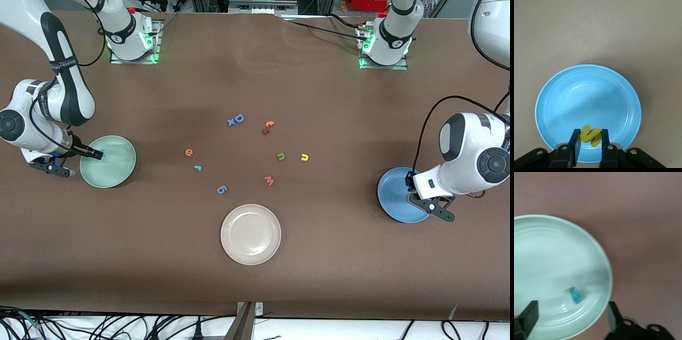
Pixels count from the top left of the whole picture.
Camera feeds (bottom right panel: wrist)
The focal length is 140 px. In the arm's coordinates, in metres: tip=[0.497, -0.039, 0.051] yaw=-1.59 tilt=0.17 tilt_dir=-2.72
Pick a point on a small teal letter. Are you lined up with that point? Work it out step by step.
Small teal letter: at (575, 295)
Where the gripper would land: (573, 285)
Gap right in the image ≈ 0.002 m
Gap up in the image ≈ -0.014 m
Image right, in the arm's axes = (cos(yaw), sin(yaw)) = (cos(-1.59), sin(-1.59)) = (-0.019, -1.000)
Image up, in the arm's axes = (-sin(yaw), cos(yaw)) = (1.000, -0.019)
Move = gap right × image right + gap up × image up = 0.002 × (-0.019, -1.000) + (-0.014) × (1.000, -0.019) = (-0.014, -0.002) m
New position = tip + move = (0.497, -0.039) + (-0.014, -0.002) = (0.483, -0.041) m
Length of the move = √((-0.014)² + (-0.002)²) = 0.014 m
Lined up (within 0.02 m)? 0.014 < 0.02, so yes
